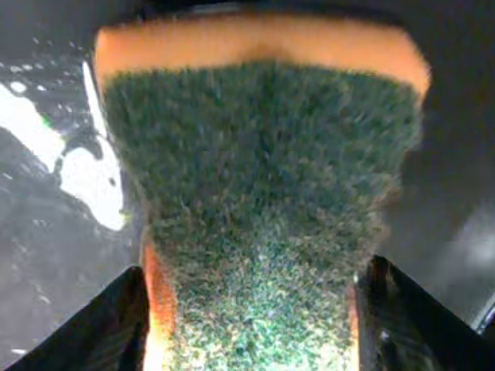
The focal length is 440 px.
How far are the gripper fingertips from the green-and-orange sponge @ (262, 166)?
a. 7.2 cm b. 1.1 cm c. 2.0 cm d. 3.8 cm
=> d
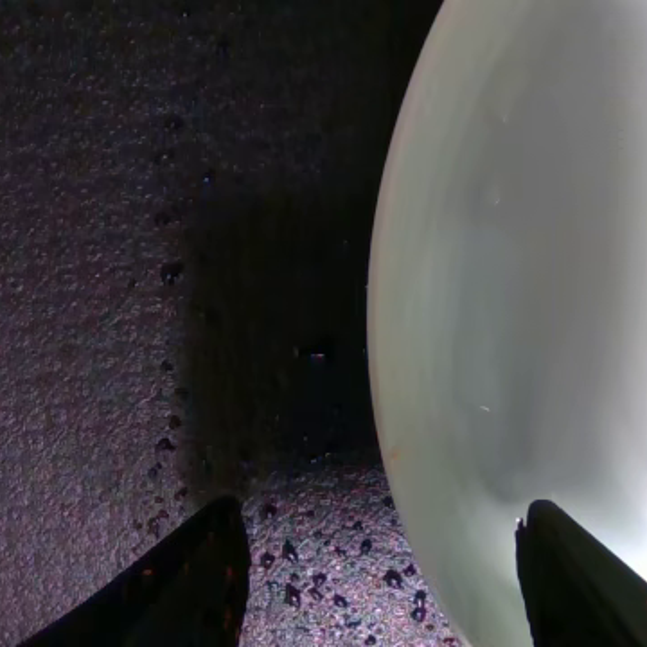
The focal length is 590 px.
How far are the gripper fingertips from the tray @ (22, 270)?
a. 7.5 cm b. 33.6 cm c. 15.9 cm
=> a
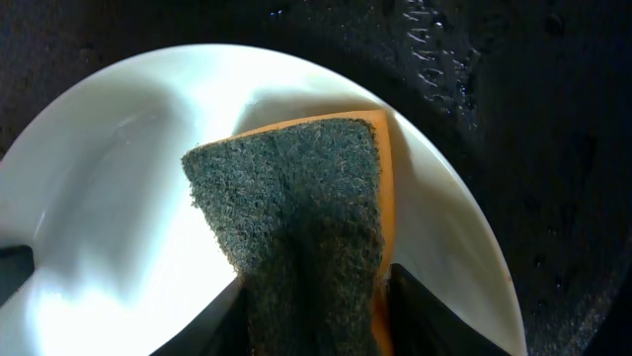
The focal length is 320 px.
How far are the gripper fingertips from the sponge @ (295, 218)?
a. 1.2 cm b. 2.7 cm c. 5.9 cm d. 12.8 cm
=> b
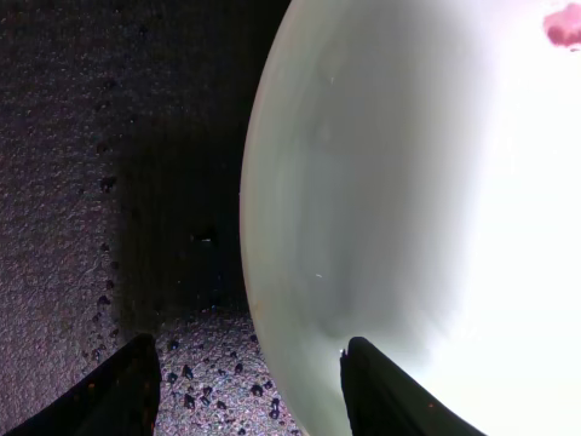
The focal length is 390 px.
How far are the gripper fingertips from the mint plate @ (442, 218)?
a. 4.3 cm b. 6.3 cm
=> b
